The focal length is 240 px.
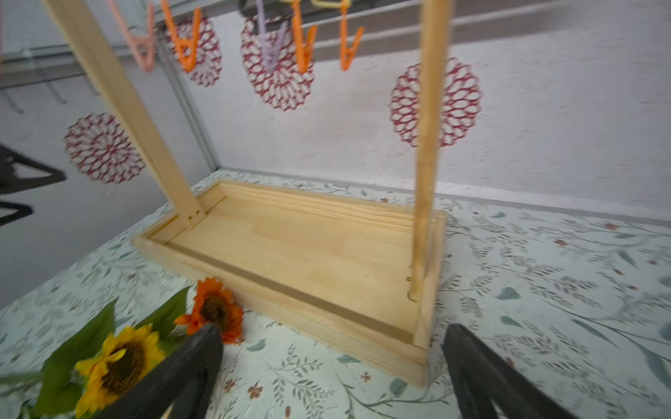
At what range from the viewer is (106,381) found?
0.260 m

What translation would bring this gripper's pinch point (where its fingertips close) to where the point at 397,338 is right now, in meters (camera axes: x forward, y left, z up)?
(0.207, -0.083, -0.110)

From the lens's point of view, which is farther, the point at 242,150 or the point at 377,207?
the point at 242,150

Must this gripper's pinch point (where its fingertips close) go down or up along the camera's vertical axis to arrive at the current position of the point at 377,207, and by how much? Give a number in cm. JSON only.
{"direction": "up", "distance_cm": 4.7}

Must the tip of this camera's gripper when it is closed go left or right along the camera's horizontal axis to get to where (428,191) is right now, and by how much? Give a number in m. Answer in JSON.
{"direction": "right", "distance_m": 0.090}

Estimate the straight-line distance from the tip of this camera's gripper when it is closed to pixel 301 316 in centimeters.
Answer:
22.5

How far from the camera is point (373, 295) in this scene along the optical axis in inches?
14.00

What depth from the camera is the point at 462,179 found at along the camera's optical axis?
1.733 ft

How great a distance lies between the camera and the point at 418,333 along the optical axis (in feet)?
0.833

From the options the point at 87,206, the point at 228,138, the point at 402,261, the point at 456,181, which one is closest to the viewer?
the point at 402,261

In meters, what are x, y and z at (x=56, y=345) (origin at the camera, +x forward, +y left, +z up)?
(0.373, 0.440, -0.208)

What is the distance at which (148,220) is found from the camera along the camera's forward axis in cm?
63.2

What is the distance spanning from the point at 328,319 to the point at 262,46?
581 millimetres

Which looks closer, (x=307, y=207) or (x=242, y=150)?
(x=307, y=207)

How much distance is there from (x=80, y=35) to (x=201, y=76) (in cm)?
35.3

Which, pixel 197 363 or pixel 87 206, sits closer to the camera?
pixel 197 363

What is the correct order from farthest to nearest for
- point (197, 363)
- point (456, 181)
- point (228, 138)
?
point (228, 138), point (456, 181), point (197, 363)

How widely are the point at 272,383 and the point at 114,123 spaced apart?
2.418ft

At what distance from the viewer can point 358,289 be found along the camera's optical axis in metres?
0.367

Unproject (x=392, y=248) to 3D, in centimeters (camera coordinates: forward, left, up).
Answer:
(42.0, -10.7, -7.2)

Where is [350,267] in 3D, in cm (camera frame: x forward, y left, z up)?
(40.3, -3.0, -10.0)

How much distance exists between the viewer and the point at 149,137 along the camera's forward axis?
0.456 metres

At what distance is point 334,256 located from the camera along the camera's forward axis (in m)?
0.428

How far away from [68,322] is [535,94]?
0.881 meters

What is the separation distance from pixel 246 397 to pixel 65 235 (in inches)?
25.43

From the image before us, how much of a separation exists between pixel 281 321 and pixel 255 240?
20.0cm

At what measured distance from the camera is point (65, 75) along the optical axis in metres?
0.527
